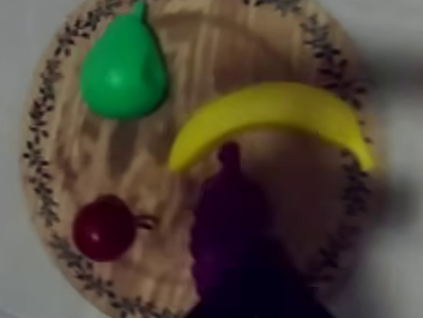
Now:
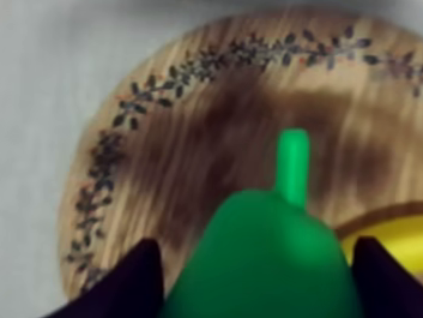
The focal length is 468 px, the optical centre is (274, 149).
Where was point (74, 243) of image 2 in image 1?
[29, 142]
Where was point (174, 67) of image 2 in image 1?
[90, 12]
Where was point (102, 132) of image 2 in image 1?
[48, 60]
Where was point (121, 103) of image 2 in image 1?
[60, 39]
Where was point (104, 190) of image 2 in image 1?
[48, 101]
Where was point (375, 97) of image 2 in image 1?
[218, 10]
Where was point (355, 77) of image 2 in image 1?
out of view
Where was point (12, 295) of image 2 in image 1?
out of view
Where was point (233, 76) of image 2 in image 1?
[126, 12]
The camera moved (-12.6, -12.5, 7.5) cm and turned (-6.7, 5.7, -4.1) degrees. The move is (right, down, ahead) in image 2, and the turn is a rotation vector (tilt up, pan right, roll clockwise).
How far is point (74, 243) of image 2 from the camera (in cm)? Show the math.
Same point in image 1: (29, 142)
Lens distortion: too large to triangulate
Estimated depth ≈ 27.2 cm
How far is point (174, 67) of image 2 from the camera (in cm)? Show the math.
Same point in image 1: (90, 12)
Lens distortion: too large to triangulate
Estimated depth ≈ 25.7 cm
